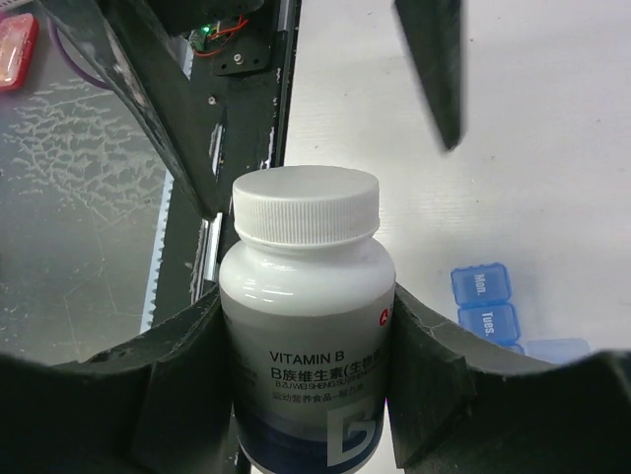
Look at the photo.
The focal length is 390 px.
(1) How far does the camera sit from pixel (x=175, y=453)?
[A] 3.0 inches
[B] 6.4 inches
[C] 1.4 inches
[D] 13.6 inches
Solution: A
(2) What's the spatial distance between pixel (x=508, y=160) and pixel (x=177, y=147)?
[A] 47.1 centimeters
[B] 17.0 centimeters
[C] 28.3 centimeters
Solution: C
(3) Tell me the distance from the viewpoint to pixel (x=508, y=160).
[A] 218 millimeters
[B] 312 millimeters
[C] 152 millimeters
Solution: B
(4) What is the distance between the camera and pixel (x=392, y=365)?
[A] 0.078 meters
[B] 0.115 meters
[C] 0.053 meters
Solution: B
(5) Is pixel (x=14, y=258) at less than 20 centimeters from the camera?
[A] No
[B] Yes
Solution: A
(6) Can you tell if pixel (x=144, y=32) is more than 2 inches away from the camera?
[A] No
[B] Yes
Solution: B
